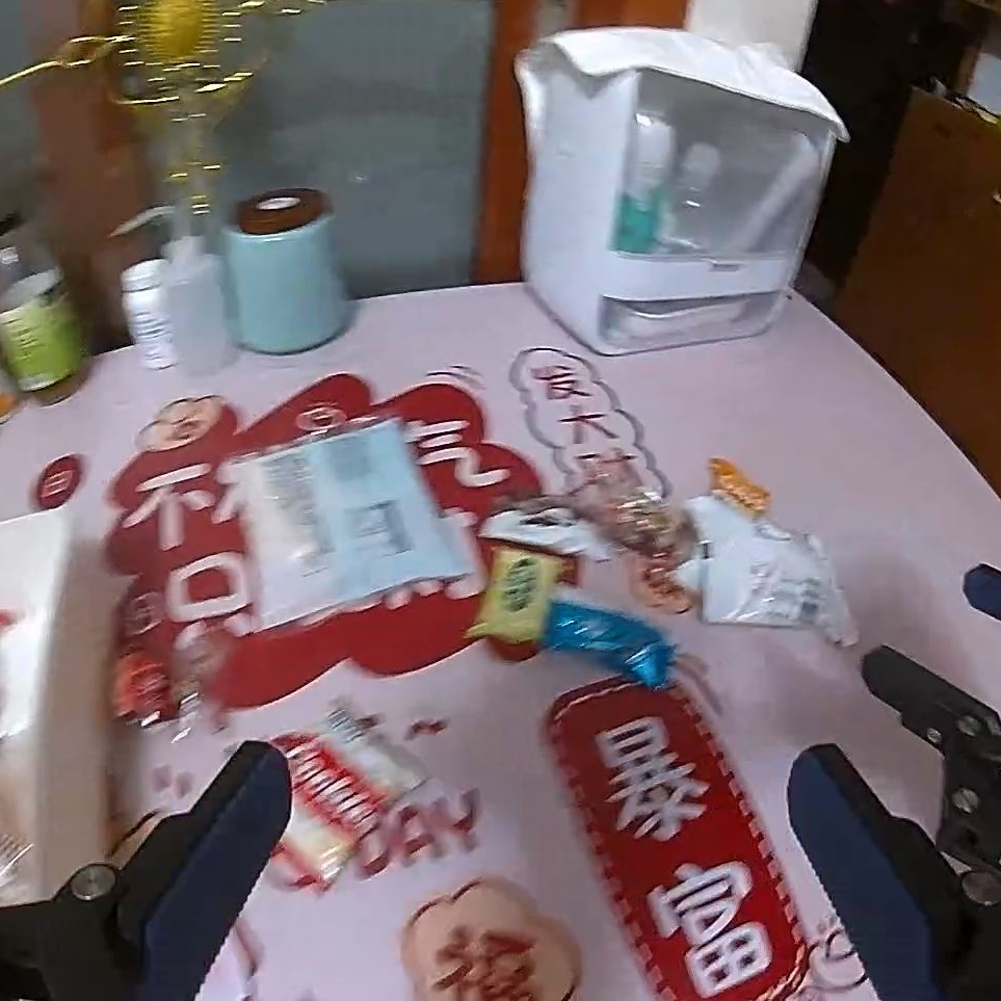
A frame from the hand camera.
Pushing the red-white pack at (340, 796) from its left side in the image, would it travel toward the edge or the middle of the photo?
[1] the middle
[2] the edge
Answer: [1]
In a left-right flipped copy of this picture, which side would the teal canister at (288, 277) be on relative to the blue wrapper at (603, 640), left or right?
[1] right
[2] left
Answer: [1]
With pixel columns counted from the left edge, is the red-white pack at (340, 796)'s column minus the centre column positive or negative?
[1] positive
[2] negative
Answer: [2]
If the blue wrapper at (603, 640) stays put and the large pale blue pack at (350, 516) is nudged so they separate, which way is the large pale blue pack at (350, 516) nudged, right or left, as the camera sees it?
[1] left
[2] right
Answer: [1]
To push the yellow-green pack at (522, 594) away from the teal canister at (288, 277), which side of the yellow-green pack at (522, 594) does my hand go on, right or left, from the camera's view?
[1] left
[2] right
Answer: [1]
